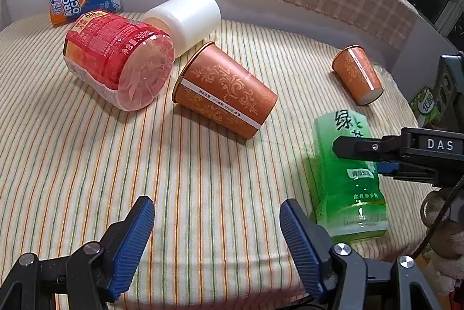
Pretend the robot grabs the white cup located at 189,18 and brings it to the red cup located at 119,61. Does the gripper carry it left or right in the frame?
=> left
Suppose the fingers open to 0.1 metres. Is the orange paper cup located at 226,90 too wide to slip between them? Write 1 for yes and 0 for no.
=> 0
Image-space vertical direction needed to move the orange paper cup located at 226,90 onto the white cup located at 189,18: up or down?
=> up
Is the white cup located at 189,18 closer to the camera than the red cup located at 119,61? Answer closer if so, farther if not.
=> farther
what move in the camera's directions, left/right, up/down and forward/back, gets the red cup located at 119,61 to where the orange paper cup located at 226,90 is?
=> right by 0.084 metres, down by 0.019 metres and forward by 0.031 metres
